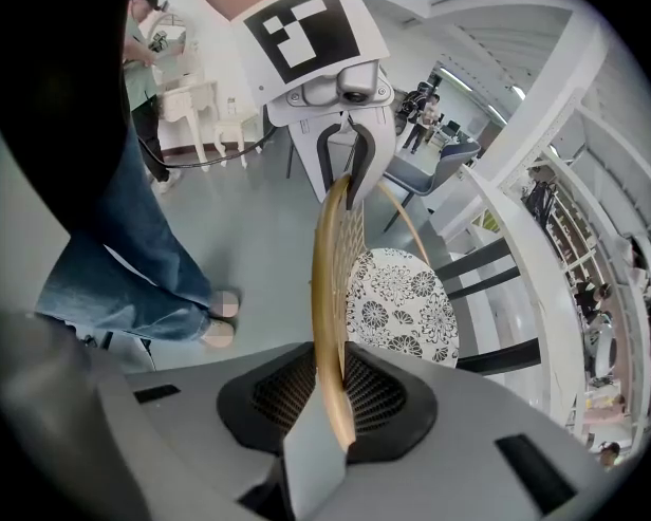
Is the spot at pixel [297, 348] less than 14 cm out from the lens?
yes

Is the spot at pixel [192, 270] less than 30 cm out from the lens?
no

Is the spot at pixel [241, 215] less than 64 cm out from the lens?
no

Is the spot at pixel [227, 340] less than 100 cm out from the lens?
yes

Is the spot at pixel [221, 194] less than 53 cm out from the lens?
no

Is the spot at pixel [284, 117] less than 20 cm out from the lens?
yes

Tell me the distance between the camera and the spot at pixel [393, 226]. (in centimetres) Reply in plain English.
In camera coordinates, the spot at pixel [393, 226] has a depth of 132.8 cm.

